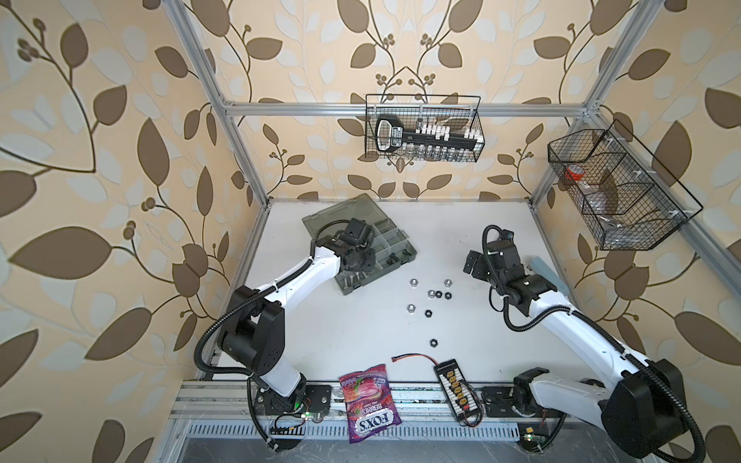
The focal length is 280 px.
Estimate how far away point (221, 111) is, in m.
0.93
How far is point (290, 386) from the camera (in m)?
0.63
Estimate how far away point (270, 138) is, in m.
1.04
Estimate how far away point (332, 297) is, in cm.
95.3
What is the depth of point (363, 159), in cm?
110.6
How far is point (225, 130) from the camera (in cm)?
97.8
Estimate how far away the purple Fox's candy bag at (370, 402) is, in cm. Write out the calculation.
Physical size: about 12.2 cm
Opposite edges: (347, 408), (394, 396)
Size in pixels = sqrt((394 - 347)^2 + (408 - 396)^2) = 49 px
Depth = focal length * physical size / size in pixels = 280 * 12.2 / 49 = 69.7 cm
